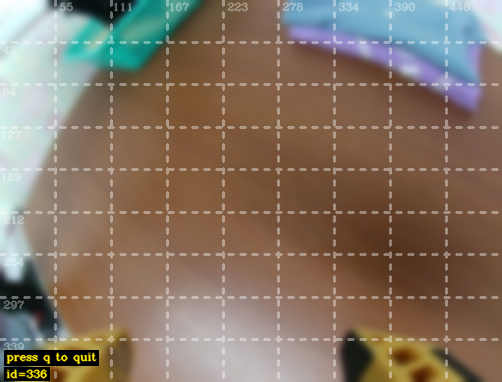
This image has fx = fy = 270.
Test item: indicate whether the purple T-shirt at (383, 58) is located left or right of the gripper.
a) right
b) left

a

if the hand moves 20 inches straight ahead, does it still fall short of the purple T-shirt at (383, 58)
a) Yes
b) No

b

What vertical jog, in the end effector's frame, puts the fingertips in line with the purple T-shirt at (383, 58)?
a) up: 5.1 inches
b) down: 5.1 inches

a

